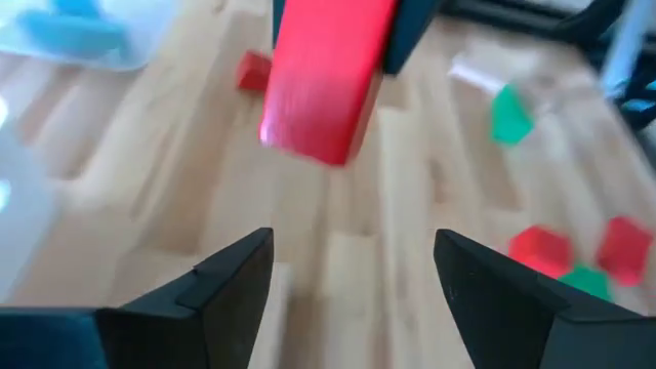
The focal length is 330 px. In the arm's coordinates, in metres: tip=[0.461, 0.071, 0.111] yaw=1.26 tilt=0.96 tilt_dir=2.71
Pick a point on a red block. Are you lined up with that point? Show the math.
Red block: pixel (627, 239)
Spot straight below the gripper: (314, 327)
Gap right in the image: about 0.269 m
Gap up in the image: about 0.076 m
Image right, in the arm's axes = (cos(yaw), sin(yaw)) = (cos(1.26), sin(1.26)) = (0.306, 0.952)
Image up, in the arm's axes = (-sin(yaw), cos(yaw)) = (-0.952, 0.306)
Move = gap right * image right + gap up * image up = 0.269 * (0.306, 0.952) + 0.076 * (-0.952, 0.306) = (0.010, 0.279) m
Target = tip + move = (0.461, 0.071) + (0.010, 0.279) = (0.471, 0.350) m
Distance to move = sqrt(0.010^2 + 0.279^2) = 0.279 m
Lined up (within 0.02 m)? 0.279 >= 0.02, so no
